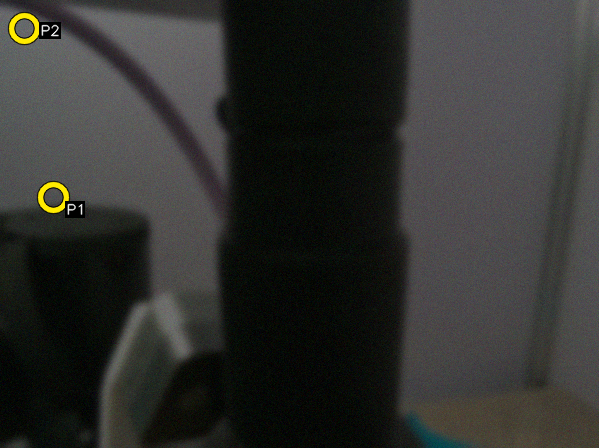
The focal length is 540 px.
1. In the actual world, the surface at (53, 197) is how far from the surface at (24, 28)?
about 19.5 centimeters
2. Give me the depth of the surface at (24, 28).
about 63.0 centimeters
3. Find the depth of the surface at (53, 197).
about 67.6 centimeters
